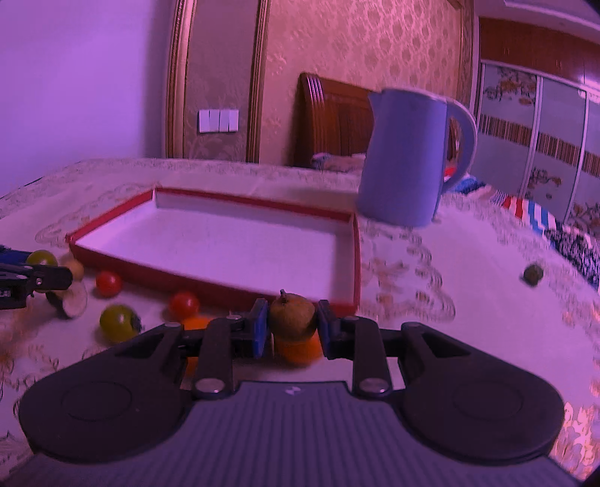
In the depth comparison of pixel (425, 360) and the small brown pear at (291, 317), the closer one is pixel (425, 360).
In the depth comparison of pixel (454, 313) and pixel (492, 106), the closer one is pixel (454, 313).
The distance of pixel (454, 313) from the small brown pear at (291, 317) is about two hundred sixteen millimetres.
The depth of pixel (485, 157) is two thousand eight hundred twenty-eight millimetres.
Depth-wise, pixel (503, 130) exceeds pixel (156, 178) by one thousand nine hundred thirty-one millimetres.
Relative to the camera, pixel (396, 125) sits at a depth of four hundred ten millimetres.
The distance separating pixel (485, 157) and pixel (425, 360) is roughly three thousand eight hundred twenty-four millimetres.
